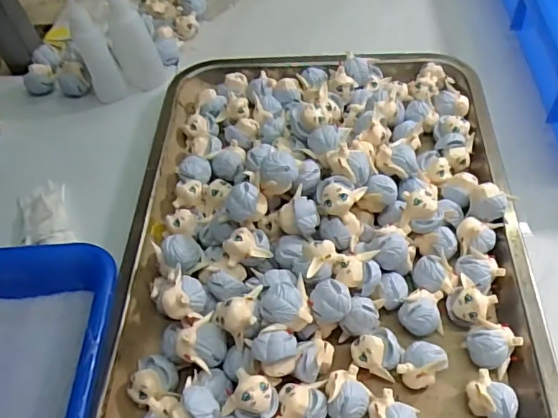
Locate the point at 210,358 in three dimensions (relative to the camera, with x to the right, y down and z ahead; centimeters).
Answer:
(-3.8, 8.3, 27.7)

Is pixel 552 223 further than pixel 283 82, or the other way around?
pixel 283 82

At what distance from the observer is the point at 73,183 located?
41.6 centimetres

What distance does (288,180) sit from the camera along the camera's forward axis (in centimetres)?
30.8

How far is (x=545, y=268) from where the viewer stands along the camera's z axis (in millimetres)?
327

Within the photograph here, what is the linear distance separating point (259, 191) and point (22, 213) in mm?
204

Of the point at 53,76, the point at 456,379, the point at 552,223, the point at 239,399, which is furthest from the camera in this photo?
the point at 53,76

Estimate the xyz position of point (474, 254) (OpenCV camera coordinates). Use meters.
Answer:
(0.124, 0.029, 0.310)

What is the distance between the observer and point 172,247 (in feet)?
1.039

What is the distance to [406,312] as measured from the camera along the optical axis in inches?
11.63

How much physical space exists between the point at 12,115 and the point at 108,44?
0.360 feet

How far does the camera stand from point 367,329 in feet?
0.948

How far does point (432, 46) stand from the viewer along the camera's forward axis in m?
0.483

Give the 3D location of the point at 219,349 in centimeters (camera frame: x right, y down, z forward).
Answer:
(-3.3, 7.9, 28.1)

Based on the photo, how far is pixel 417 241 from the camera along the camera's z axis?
12.95 inches

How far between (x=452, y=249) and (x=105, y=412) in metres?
0.230

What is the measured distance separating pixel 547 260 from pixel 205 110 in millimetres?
286

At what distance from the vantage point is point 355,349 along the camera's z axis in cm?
28.6

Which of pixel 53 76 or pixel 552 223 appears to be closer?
pixel 552 223

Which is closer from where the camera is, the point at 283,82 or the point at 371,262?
the point at 371,262

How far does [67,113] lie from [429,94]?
1.062 ft

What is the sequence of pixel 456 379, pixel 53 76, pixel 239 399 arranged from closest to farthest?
pixel 239 399, pixel 456 379, pixel 53 76

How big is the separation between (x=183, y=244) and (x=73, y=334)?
0.094 meters
